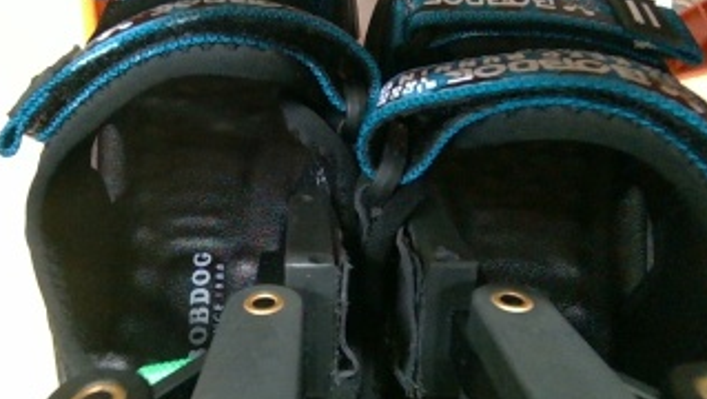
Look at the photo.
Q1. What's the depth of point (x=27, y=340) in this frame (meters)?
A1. approx. 0.193 meters

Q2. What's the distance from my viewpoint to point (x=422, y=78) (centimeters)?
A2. approx. 7.9 centimeters

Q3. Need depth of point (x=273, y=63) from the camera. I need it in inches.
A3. approx. 3.2 inches

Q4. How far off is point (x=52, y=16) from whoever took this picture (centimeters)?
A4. approx. 28.0 centimeters

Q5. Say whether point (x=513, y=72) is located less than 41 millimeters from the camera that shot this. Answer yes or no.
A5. no

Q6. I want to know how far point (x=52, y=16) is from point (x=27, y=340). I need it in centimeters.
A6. approx. 19.9 centimeters

